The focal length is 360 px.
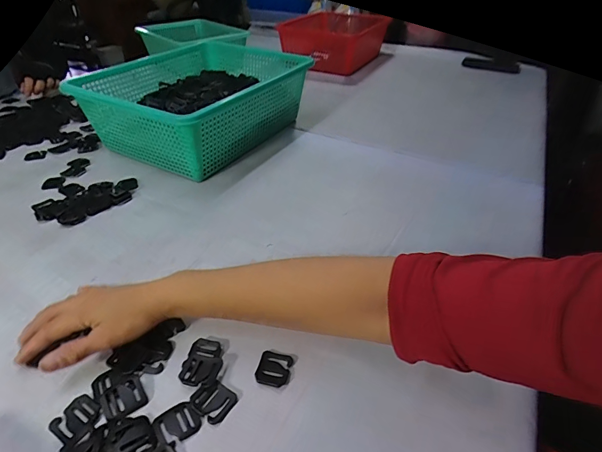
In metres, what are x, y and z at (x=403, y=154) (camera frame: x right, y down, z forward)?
(0.190, -0.133, 0.678)

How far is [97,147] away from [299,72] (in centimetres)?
41.3

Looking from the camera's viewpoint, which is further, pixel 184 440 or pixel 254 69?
pixel 254 69

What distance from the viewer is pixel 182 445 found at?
0.294 m

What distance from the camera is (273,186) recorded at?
0.593 meters

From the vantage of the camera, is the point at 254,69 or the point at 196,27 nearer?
the point at 254,69

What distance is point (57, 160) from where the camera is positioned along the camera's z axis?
2.173 feet

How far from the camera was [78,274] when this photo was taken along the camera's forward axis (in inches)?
17.50

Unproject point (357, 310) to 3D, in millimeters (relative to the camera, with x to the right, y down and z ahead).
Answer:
(46, 69, 299)

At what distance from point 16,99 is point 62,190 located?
0.541 meters

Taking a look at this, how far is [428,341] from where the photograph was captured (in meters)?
0.264

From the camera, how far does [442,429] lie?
0.997 ft

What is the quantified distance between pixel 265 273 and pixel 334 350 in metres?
0.109

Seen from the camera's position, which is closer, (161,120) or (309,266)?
(309,266)

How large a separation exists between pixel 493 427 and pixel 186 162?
1.703 ft

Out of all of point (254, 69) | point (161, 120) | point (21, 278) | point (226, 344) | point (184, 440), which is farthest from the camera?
point (254, 69)

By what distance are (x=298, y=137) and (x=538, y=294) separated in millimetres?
591

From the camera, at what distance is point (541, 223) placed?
540mm

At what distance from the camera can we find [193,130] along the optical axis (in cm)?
52.5

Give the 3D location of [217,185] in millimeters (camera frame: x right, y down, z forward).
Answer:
(-140, -67, 606)

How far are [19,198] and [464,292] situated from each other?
0.639 meters

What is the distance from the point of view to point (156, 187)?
1.944ft

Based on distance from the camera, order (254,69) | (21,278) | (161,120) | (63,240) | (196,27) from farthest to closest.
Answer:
(196,27) > (254,69) > (161,120) > (63,240) > (21,278)
